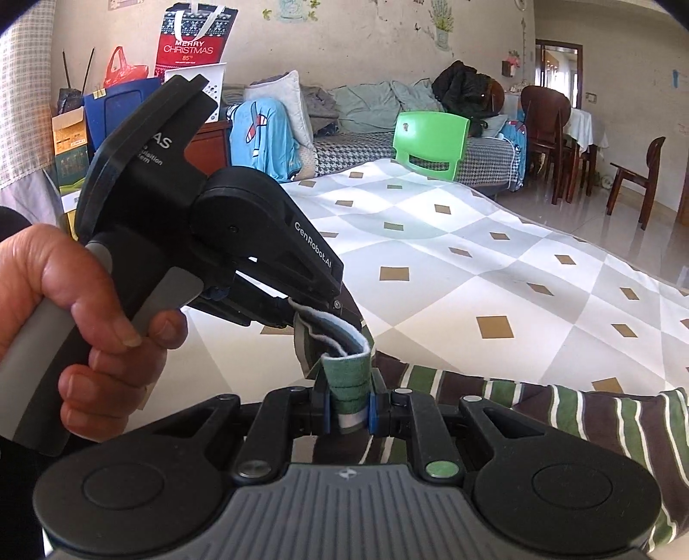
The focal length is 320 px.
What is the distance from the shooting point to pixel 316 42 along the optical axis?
1.307 meters

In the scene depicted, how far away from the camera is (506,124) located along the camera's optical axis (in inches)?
65.08

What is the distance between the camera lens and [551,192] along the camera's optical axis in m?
2.142

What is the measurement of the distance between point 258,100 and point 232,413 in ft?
3.230

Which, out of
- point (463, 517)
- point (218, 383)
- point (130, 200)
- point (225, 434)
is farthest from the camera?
point (218, 383)

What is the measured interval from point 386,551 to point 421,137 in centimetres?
115.5

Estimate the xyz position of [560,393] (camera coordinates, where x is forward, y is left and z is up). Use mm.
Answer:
(229, -188, -82)

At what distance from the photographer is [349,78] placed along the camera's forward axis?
151.9 centimetres

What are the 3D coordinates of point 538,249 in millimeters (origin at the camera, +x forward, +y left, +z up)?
(614, -423, 111)

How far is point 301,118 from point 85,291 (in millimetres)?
903

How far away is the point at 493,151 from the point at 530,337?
1.585 meters

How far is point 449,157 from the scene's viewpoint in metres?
0.952

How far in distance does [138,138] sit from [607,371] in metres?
0.456

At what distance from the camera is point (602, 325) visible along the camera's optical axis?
14.69 inches

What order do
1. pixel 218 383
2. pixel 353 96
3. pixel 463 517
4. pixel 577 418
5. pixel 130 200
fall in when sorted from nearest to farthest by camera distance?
pixel 463 517, pixel 130 200, pixel 577 418, pixel 218 383, pixel 353 96

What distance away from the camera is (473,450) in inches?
2.89

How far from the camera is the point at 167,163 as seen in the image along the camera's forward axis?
0.348 feet

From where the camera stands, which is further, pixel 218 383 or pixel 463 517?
pixel 218 383

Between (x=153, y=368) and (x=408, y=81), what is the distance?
224.5 cm

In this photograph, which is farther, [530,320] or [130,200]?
[530,320]

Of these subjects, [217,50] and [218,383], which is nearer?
[218,383]

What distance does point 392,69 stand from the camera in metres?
1.640

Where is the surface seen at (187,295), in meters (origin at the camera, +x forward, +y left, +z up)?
(0.138, 0.075, 0.002)
